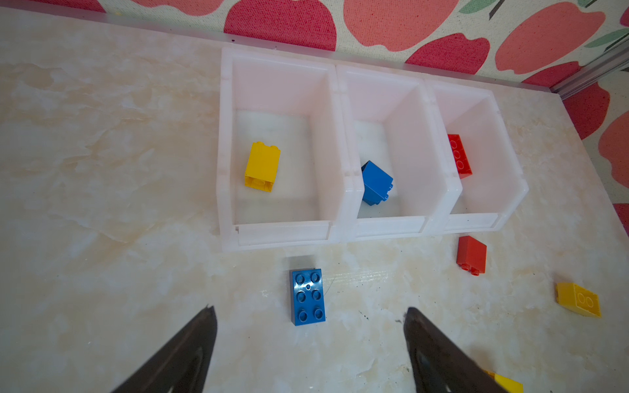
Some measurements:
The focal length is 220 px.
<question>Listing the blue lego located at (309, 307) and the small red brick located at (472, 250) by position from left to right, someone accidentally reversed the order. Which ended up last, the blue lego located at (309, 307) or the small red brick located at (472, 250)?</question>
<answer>The blue lego.</answer>
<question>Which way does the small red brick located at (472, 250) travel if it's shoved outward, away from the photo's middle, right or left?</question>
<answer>Right.</answer>
